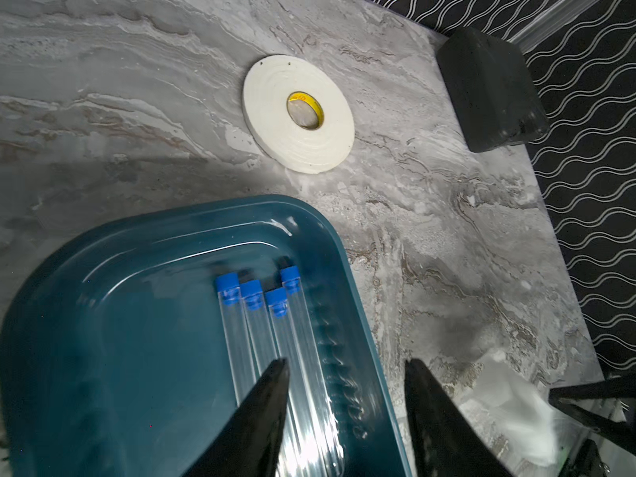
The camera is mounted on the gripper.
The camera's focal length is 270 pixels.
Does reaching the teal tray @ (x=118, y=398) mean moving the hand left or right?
left

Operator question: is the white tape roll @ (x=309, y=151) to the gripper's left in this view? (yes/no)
yes

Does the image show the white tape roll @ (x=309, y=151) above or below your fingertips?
above

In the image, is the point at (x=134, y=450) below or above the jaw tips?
below

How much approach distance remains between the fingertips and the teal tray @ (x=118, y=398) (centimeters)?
3.5

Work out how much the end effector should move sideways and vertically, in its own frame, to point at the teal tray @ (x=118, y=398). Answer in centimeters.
left 13.6 and down 6.8

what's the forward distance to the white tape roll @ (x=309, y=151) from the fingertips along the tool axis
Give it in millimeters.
206

